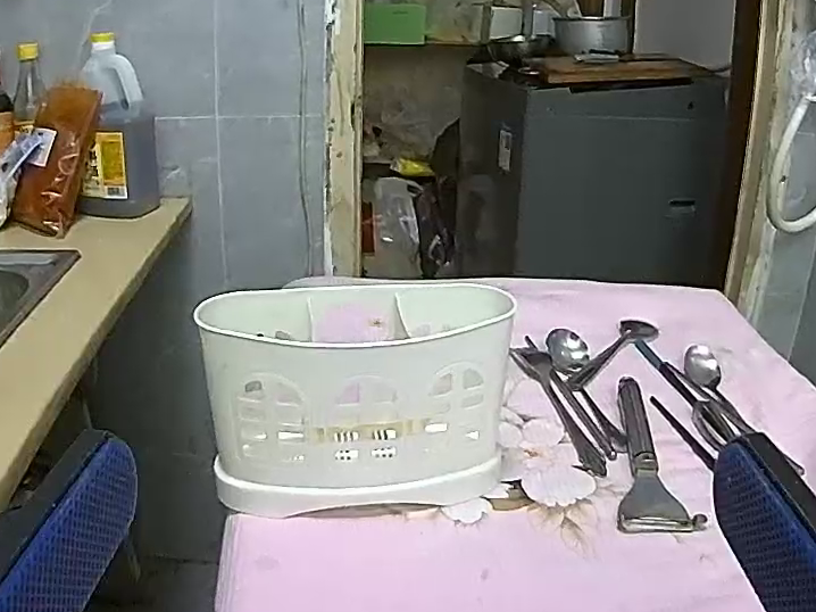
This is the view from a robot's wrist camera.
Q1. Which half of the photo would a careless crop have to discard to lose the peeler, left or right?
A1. Right

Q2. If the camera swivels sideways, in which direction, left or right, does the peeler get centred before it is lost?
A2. Right

